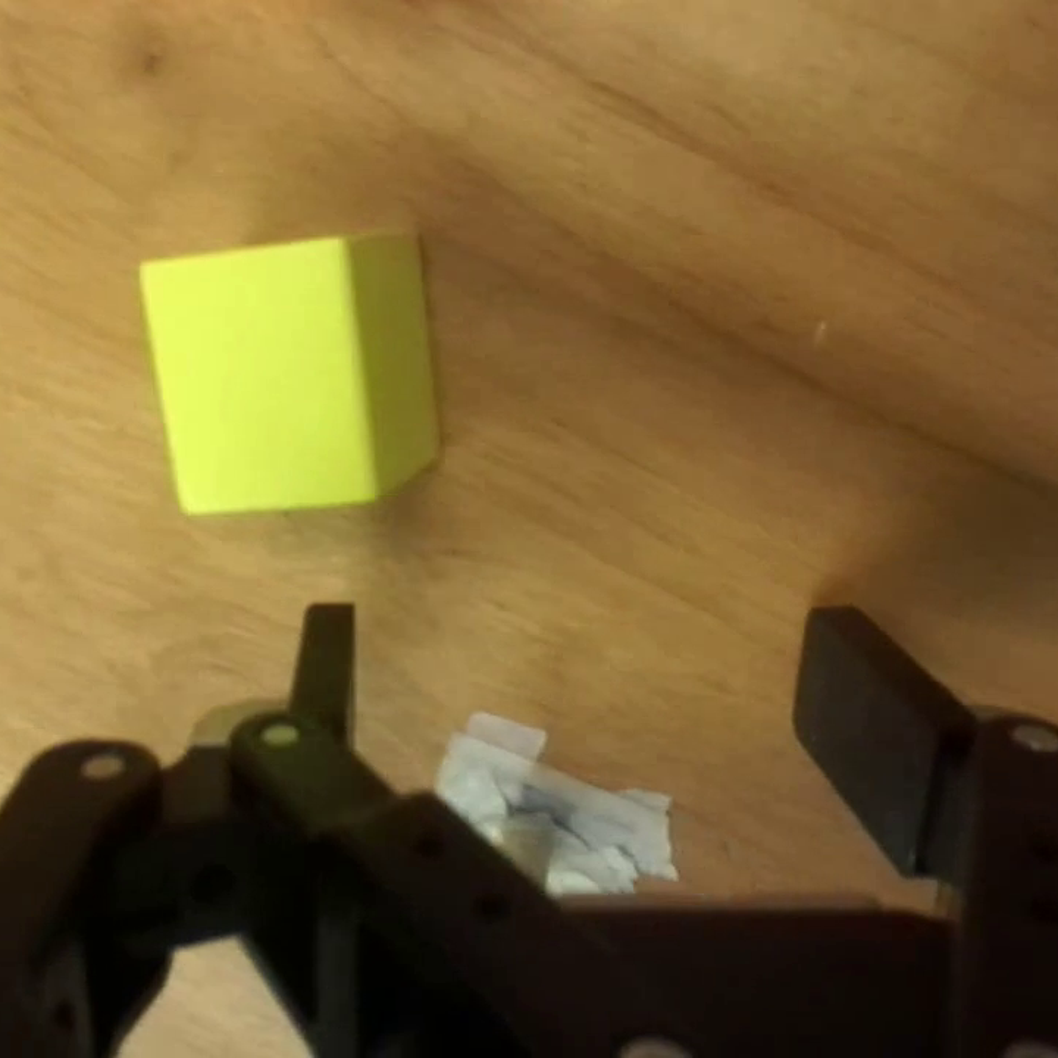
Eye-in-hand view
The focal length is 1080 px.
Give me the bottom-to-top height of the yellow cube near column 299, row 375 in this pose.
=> 28 millimeters
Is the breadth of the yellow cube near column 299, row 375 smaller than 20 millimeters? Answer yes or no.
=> no
